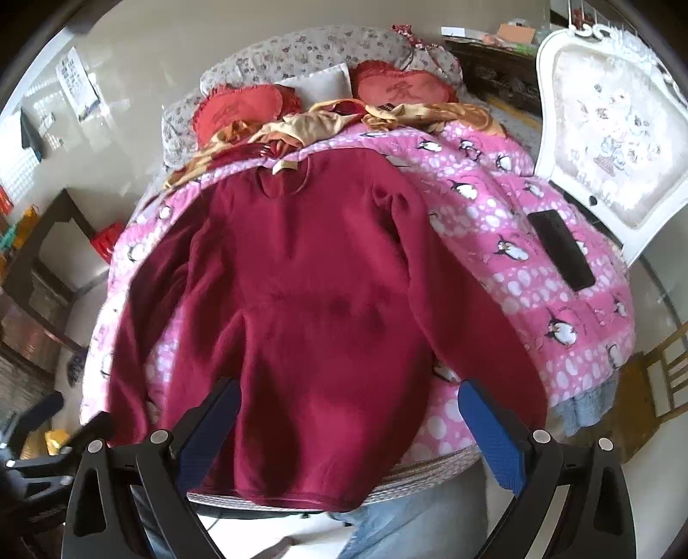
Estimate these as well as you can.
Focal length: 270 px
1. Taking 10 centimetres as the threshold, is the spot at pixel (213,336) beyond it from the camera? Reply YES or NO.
YES
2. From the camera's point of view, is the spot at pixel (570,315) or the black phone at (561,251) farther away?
Farther: the black phone at (561,251)
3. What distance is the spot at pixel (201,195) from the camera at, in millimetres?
The spot at pixel (201,195) sits about 406 millimetres away.
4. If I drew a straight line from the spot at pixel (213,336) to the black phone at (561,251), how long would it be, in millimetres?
Roughly 531 millimetres.
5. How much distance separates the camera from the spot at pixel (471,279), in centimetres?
Looks like 28.8 centimetres.
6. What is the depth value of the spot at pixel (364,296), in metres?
Roughly 0.298 metres.
